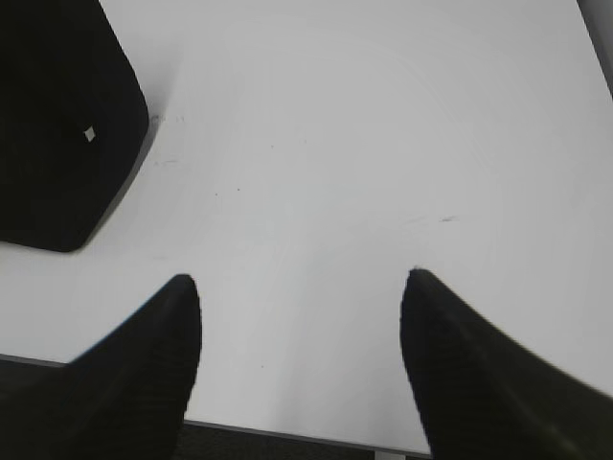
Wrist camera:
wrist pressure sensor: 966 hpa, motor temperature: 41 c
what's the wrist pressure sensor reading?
the wrist pressure sensor reads 966 hpa.
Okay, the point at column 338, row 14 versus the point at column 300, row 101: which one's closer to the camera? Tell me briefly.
The point at column 300, row 101 is closest.
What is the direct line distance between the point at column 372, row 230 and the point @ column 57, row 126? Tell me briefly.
About 25.5 centimetres.
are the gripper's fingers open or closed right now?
open, nothing between them
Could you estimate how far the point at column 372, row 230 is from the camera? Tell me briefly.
It's 39.9 centimetres away.
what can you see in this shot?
white tabletop, black boxy object, dark gripper fingers
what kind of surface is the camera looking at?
it's a smooth white tabletop with a few small dark marks.
